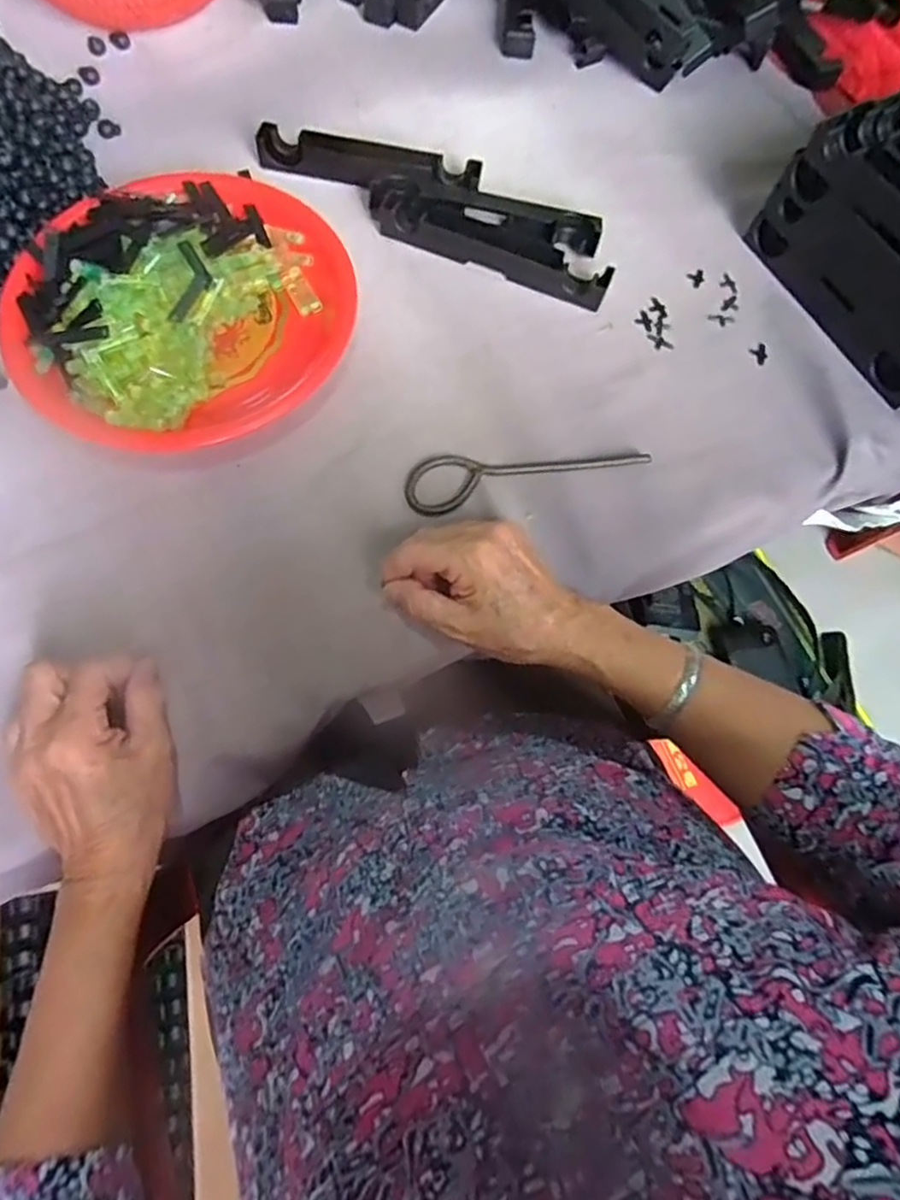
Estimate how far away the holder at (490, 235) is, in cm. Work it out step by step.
Endpoints: (369, 187), (613, 275)
Physical size ≈ 21.8 cm
Apparent size = sqrt((613 - 369)^2 + (275 - 187)^2) = 259 px
Focal length ≈ 670 px
Distance from the camera = focal length * physical size / apparent size = 670 * 21.8 / 259 = 56.4 cm
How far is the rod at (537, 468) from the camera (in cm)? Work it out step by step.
Endpoints: (416, 514), (647, 453)
Physical size ≈ 17.2 cm
Apparent size = sqrt((647 - 416)^2 + (514 - 453)^2) = 239 px
Distance from the camera = focal length * physical size / apparent size = 670 * 17.2 / 239 = 48.2 cm
